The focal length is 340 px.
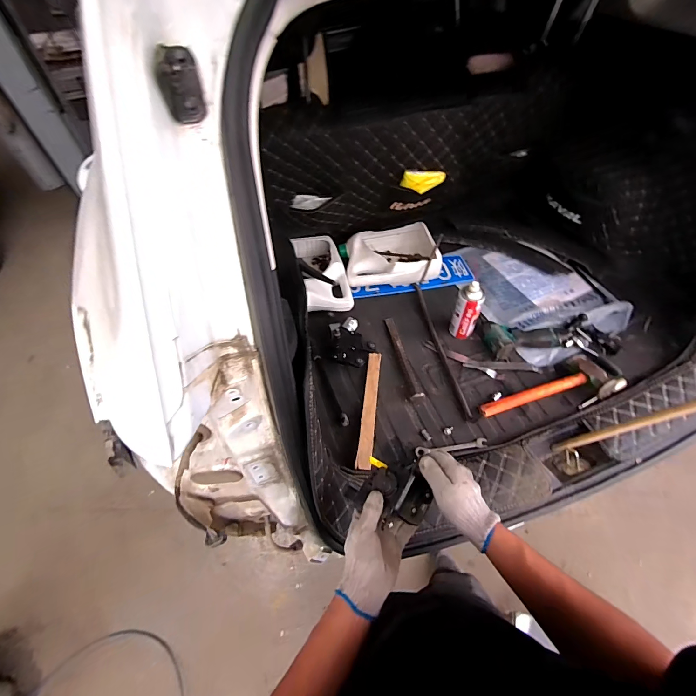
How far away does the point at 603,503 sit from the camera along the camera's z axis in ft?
4.477

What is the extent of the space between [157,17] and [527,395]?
92.6cm

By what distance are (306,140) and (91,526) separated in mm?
1639

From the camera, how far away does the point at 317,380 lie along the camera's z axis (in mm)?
887

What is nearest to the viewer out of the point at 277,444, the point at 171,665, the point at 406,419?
the point at 277,444

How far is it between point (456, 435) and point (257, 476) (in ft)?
1.611

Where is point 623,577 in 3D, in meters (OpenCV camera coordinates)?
(1.026, 0.856, 1.263)

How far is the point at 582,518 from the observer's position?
1.349 meters

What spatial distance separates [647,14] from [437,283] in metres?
0.876

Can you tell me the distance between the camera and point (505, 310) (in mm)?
1024

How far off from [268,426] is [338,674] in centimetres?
28.7

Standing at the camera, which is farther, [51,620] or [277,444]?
[51,620]

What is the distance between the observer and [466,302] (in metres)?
0.871

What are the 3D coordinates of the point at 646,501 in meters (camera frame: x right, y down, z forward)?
(1.189, 0.611, 1.347)

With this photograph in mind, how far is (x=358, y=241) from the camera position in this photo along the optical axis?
3.616 ft

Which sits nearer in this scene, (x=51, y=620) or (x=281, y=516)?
(x=281, y=516)

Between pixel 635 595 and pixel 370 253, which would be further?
pixel 635 595

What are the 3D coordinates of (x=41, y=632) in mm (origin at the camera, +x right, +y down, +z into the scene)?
(-1096, 1016, 1210)

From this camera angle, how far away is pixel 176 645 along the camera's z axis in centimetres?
118.2

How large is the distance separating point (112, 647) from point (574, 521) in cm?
177.4

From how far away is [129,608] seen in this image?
125.8 cm

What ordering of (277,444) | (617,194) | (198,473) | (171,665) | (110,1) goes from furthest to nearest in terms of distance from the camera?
1. (171,665)
2. (617,194)
3. (198,473)
4. (277,444)
5. (110,1)

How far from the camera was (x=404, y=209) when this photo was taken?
105.3cm
